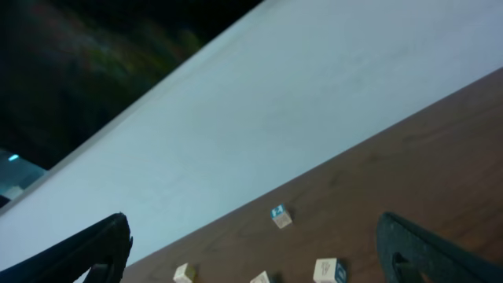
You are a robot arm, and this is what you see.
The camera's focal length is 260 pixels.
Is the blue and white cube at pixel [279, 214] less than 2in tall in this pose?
Yep.
